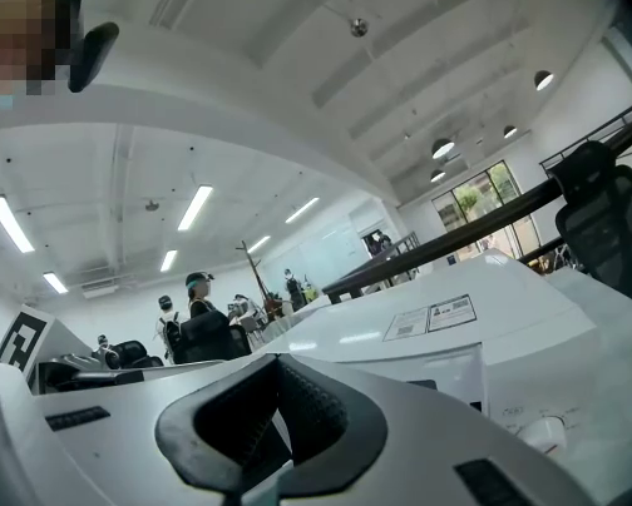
Input: How much greater is the camera distance to the point at (x=156, y=222) than to the point at (x=297, y=345) (cm)? Format: JSON
Output: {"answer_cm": 269}
Input: For this image, determine the depth of the point at (x=173, y=189). [cm] Format: JSON
Output: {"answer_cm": 271}
Input: How far from the camera would you say the point at (x=193, y=175) is (cm)? Format: JSON
Output: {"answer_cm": 273}
Input: I'd like to know which is nearer the camera: the point at (x=355, y=283) or the point at (x=122, y=234). Format: JSON
Output: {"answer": "point at (x=355, y=283)"}
